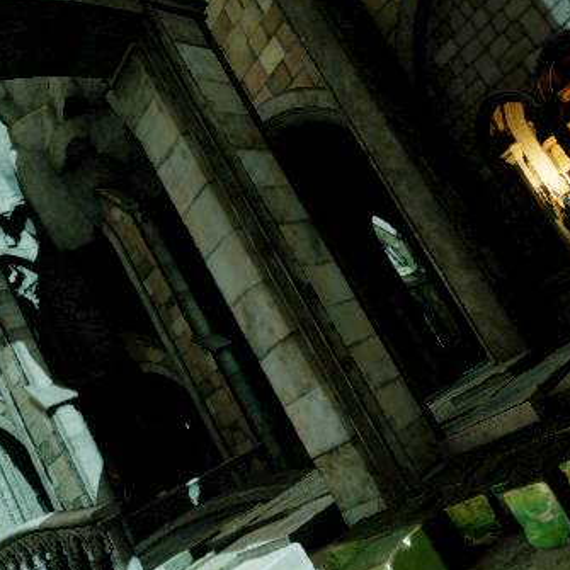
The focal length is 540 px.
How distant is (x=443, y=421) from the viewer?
4969 mm

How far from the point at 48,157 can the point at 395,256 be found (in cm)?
2759

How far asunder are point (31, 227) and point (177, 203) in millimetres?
22797

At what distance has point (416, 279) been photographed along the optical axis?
39.9m

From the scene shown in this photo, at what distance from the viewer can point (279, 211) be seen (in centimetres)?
457

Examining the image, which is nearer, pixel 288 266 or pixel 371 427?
pixel 371 427

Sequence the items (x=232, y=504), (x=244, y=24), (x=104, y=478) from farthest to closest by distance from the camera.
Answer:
1. (x=104, y=478)
2. (x=232, y=504)
3. (x=244, y=24)

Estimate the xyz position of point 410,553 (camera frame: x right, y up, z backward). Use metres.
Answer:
(0.64, -1.35, -2.61)

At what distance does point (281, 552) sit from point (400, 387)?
5.92 feet

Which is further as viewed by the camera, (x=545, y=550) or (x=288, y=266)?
(x=288, y=266)

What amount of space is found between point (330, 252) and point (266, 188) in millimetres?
754

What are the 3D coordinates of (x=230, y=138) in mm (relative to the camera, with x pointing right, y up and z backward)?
(-408, 1204, -4690)

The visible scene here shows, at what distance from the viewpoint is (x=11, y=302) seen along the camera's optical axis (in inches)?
703

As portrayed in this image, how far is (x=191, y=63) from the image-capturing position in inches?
193

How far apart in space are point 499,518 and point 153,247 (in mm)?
20330

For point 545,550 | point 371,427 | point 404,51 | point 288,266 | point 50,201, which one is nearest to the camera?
point 545,550

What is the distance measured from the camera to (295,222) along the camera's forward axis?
4.61 m

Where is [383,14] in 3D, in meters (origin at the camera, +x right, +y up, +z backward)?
(1.44, 3.79, -7.67)

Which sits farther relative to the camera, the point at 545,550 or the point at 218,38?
the point at 218,38

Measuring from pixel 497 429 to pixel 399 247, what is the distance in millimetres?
39573

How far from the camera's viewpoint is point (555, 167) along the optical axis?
9427mm

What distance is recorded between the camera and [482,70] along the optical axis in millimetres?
6850

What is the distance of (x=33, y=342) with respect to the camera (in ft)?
57.6
